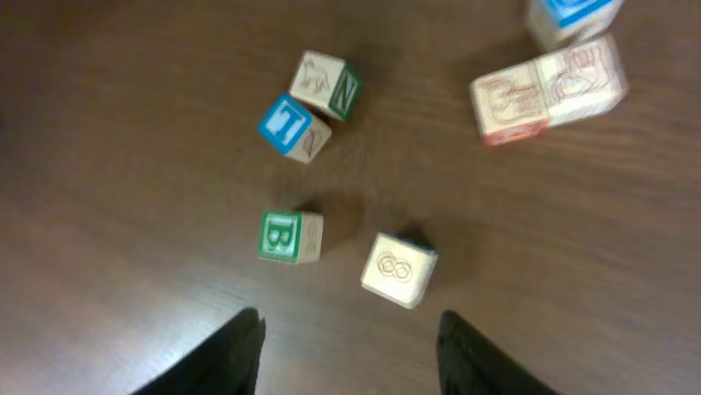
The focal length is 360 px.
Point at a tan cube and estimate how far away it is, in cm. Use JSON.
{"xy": [400, 264], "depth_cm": 19.1}
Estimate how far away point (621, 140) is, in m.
0.183
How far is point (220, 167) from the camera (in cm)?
27.9
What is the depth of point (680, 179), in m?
0.173
